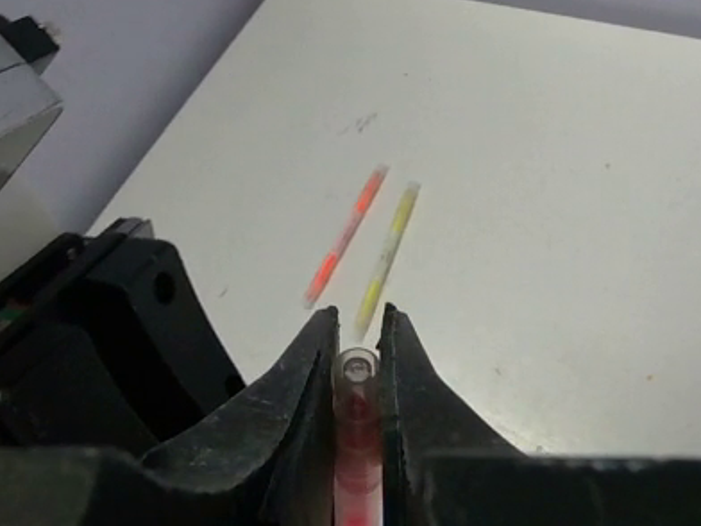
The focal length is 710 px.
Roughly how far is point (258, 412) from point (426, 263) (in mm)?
511

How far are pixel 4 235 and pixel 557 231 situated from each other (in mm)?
471

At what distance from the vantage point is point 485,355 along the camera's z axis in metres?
0.538

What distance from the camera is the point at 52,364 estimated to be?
0.455 ft

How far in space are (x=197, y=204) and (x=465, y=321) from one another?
0.331 metres

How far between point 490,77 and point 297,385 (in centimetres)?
61.1

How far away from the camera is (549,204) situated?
57.4 cm

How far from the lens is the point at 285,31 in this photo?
0.820 metres

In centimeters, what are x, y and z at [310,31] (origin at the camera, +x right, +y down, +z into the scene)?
(-4.6, -26.6, 80.2)

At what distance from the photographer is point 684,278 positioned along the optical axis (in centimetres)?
50.1

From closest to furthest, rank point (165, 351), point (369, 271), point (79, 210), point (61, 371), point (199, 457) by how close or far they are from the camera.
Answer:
1. point (199, 457)
2. point (61, 371)
3. point (165, 351)
4. point (369, 271)
5. point (79, 210)

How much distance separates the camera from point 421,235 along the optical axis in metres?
0.611

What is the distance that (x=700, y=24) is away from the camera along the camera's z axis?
1.936ft

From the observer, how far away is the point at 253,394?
9.8 cm

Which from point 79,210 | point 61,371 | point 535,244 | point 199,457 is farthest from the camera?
point 79,210

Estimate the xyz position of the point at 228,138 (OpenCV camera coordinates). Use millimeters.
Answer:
(-133, -136, 772)

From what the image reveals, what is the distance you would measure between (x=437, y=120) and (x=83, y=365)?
1.834 ft

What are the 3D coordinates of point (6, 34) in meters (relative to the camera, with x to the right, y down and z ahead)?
(-0.062, -0.041, 0.127)

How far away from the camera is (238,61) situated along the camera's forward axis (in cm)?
82.7

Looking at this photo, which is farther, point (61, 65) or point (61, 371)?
point (61, 65)

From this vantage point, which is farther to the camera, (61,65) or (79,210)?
(79,210)

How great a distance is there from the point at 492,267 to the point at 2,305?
0.457 m
